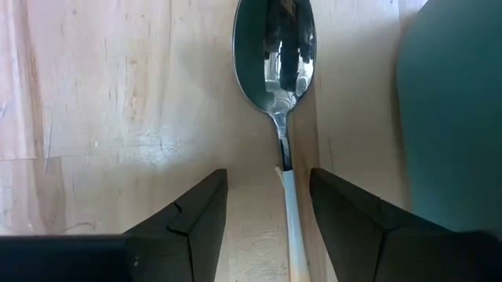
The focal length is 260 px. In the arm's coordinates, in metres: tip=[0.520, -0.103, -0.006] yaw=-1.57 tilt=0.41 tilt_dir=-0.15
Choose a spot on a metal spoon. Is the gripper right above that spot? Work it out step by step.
Metal spoon: pixel (276, 58)
Spot straight below the gripper: (274, 182)
Gap right in the picture ≈ -0.002 m
Gap up in the picture ≈ 0.048 m
Picture right, in the arm's axes = (cos(yaw), sin(yaw)) = (cos(-1.57), sin(-1.57)) = (0.001, -1.000)
Picture up, in the arm's axes = (-sin(yaw), cos(yaw)) = (1.000, 0.001)
Move = gap right × picture right + gap up × picture up = -0.002 × (0.001, -1.000) + 0.048 × (1.000, 0.001) = (0.048, 0.002) m
Goal = tip + move = (0.520, -0.103) + (0.048, 0.002) = (0.568, -0.101) m
Distance to move = √(0.048² + 0.002²) = 0.048 m
Lined up (within 0.02 m)? 0.048 ≥ 0.02, so no
